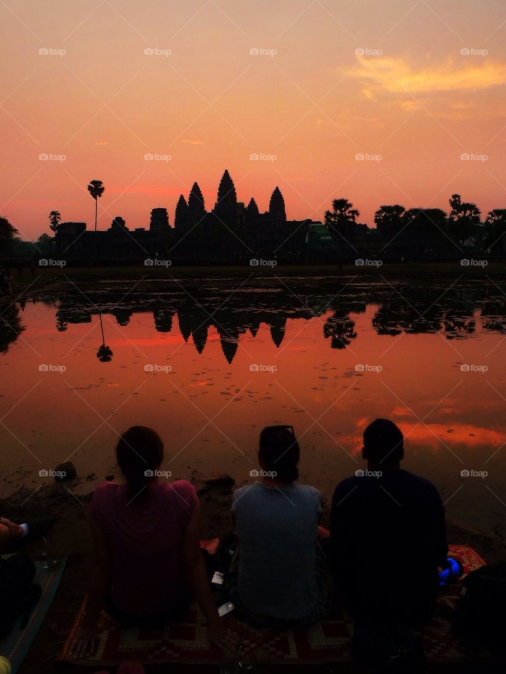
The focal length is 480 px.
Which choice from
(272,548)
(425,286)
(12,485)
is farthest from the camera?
(425,286)

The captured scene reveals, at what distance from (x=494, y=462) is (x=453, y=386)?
2866 millimetres

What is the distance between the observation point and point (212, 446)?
5715 mm

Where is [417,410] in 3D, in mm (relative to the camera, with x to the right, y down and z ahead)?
(2325, 1041, 6730)

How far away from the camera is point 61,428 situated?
633 cm

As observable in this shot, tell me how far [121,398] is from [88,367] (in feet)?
7.60

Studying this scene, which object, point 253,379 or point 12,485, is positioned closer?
point 12,485

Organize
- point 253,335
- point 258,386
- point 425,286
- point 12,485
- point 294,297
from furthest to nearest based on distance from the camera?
1. point 425,286
2. point 294,297
3. point 253,335
4. point 258,386
5. point 12,485

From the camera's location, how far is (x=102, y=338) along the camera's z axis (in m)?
12.6

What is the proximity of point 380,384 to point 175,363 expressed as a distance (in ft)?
13.1

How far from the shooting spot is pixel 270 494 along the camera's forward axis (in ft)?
8.56

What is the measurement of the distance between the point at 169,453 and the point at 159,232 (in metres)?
78.0

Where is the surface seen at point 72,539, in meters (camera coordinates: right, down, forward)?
(-1.52, 1.70, 4.01)

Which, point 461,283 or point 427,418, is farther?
point 461,283

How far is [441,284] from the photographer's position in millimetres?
30625

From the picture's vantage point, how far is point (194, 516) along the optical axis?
8.44 ft

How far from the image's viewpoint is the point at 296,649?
8.75ft

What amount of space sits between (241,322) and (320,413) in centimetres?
858

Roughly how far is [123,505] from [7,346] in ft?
34.9

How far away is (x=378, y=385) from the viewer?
7.94 metres

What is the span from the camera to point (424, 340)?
38.5ft

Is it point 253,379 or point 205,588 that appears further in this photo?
point 253,379

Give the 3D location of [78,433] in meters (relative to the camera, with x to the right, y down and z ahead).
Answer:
(-2.24, 1.25, 6.13)
